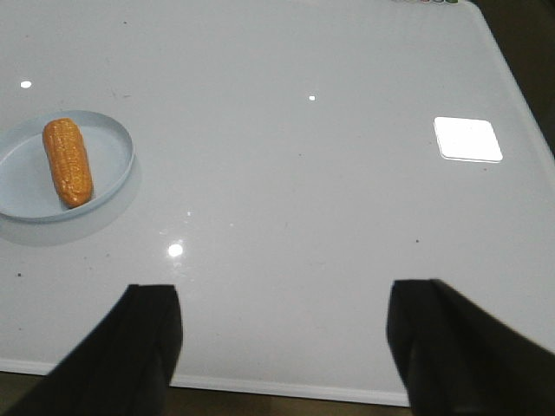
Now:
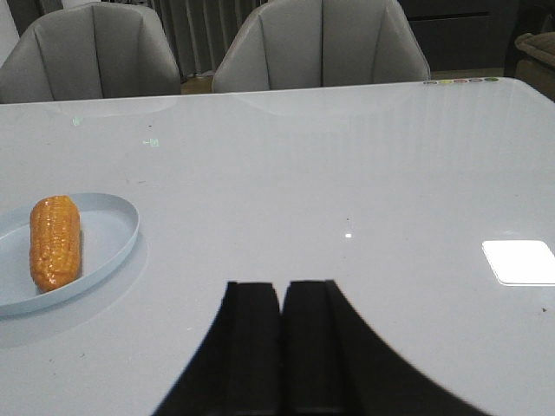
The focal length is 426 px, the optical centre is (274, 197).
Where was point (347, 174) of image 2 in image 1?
[305, 106]
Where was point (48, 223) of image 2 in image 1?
[63, 148]
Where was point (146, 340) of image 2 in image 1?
[152, 246]
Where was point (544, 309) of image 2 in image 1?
[417, 239]
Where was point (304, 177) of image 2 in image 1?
[269, 106]
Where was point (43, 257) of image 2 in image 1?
[66, 181]
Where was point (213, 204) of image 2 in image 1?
[193, 129]
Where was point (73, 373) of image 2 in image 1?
[104, 268]
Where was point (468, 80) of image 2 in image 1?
[430, 0]
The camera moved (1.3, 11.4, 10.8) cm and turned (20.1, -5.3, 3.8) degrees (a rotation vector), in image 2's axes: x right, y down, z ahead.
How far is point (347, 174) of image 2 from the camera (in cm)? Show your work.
In image 1: (305, 106)
Lens distortion: small
With the camera's turn undone = (305, 106) rotated by (-20.1, 5.3, -3.8) degrees = (344, 254)
Shift in y = 254 − 174 = 80 px
Pixels from centre = 254 − 197 = 57 px
Depth = (focal length × move down − pixels from centre × move ahead) / shift = (426 × 11.4 − 57 × 10.8) / 80 = (4856.4 − 615.6) / 80 = 4240.8 / 80 = 53.0 cm
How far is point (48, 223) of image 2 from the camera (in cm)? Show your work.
In image 1: (63, 148)
Lens distortion: small
With the camera's turn undone = (63, 148) rotated by (-20.1, 5.3, -3.8) degrees = (108, 311)
Shift in y = 311 − 223 = 88 px
Pixels from centre = 311 − 197 = 114 px
Depth = (focal length × move down − pixels from centre × move ahead) / shift = (426 × 11.4 − 114 × 10.8) / 88 = (4856.4 − 1231.2) / 88 = 3625.2 / 88 = 41.2 cm
